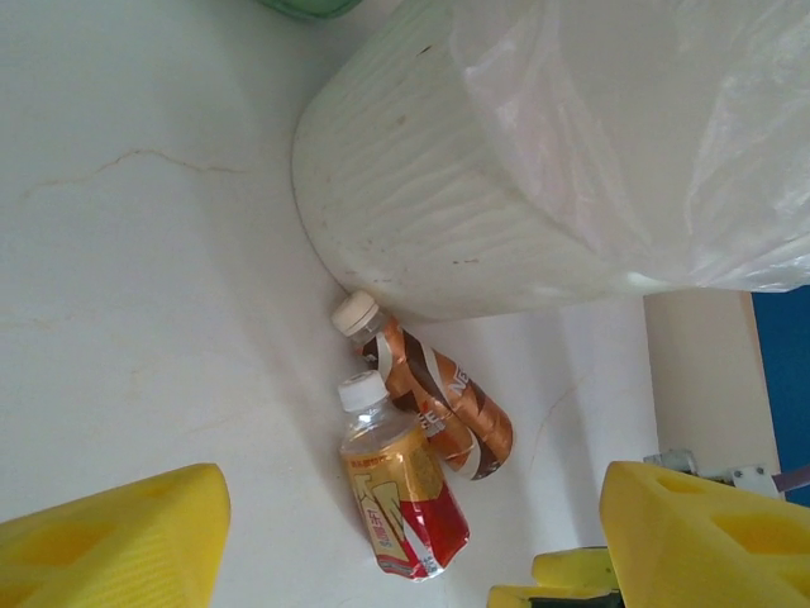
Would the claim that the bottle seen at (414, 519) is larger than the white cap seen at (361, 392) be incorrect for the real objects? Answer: no
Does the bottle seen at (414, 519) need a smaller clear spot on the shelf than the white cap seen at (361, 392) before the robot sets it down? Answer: no
